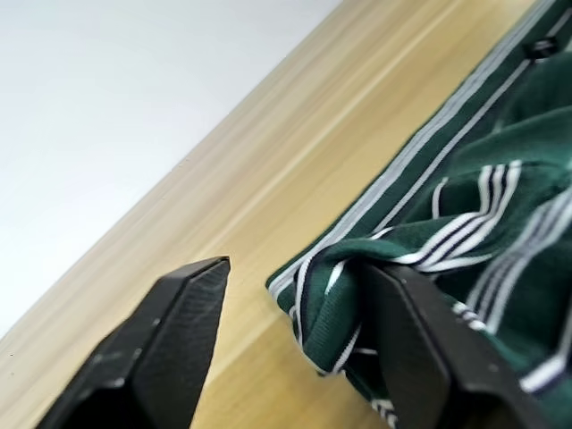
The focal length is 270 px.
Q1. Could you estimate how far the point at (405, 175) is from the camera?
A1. 16.4 cm.

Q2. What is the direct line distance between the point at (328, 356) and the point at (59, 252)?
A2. 55.4 cm.

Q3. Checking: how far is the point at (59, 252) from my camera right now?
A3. 46.3 cm.

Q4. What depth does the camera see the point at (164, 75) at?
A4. 43.0 cm.

